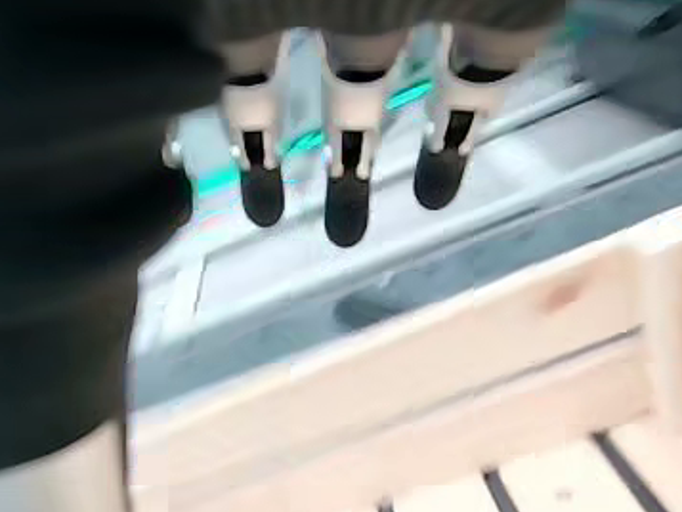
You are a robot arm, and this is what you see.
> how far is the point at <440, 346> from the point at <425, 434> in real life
Approximately 5.1 centimetres.
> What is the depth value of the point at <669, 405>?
30.2 centimetres from the camera.
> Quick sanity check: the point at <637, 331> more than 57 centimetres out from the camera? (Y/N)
N.
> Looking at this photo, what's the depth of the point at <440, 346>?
Maybe 29.4 centimetres.
